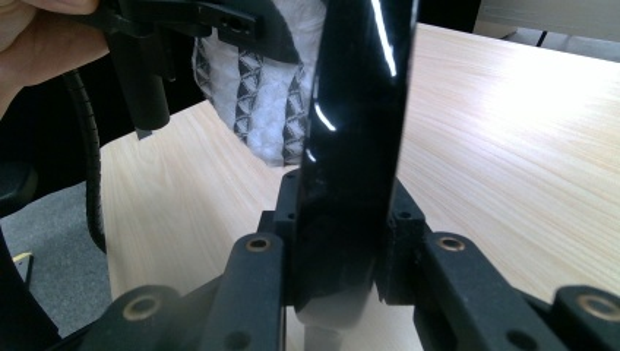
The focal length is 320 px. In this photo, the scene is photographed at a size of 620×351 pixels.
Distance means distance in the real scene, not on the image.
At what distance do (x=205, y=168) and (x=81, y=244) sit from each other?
1249 mm

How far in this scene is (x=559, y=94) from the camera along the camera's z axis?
0.36m

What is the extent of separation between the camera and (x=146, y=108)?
0.653ft

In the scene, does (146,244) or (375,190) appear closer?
(375,190)

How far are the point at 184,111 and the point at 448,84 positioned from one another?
0.39 metres

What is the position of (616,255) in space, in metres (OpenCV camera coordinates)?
(0.212, 0.055, 0.218)

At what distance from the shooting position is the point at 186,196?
0.35 m

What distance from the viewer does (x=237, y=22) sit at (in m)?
0.12

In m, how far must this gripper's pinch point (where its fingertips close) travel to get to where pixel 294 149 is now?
0.03

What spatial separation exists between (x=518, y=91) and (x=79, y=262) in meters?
1.48

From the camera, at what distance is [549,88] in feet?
1.23

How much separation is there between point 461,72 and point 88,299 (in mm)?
1304

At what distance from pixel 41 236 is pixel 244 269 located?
1756mm

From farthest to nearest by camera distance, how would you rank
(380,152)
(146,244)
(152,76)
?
(146,244)
(152,76)
(380,152)

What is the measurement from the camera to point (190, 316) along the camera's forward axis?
64mm

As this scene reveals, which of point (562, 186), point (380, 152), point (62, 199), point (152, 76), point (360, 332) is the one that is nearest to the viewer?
point (380, 152)

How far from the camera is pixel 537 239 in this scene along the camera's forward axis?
237mm

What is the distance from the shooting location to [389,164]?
62 mm

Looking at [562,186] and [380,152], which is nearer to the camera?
[380,152]

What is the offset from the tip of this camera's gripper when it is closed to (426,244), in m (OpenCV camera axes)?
(0.019, 0.010, -0.038)

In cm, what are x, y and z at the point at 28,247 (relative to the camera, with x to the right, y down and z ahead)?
(-118.7, 30.7, 133.3)

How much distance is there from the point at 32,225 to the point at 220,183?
5.231 ft

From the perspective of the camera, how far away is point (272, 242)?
7.5 cm

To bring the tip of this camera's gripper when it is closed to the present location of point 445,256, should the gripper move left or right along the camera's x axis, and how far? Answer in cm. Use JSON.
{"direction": "right", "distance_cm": 2.1}

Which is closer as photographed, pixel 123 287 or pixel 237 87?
pixel 237 87

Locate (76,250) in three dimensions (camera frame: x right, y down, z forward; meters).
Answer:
(-0.936, 0.304, 1.268)

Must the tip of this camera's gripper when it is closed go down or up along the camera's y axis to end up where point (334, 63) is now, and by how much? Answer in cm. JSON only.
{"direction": "up", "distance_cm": 2.7}
